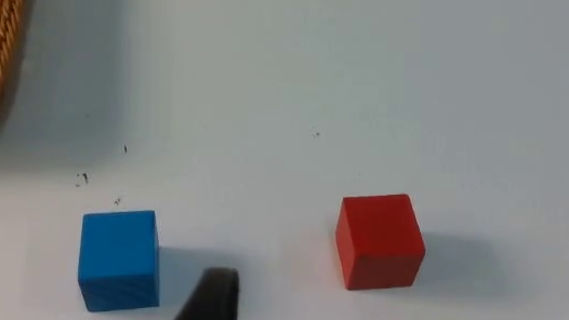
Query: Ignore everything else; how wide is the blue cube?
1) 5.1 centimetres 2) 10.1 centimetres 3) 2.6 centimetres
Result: 1
